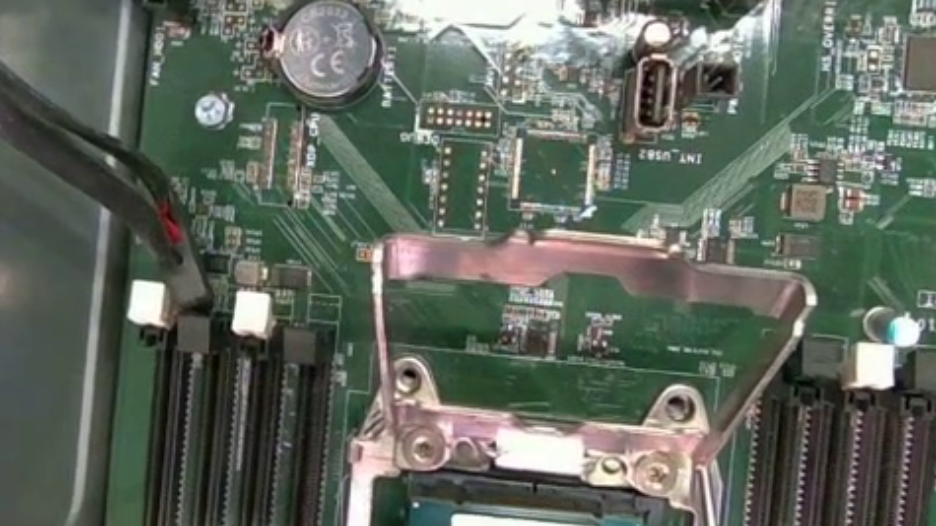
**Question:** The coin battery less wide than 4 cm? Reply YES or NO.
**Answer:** YES

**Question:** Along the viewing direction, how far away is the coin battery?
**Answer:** Along the camera's viewing axis, the coin battery is 15.4 cm out.

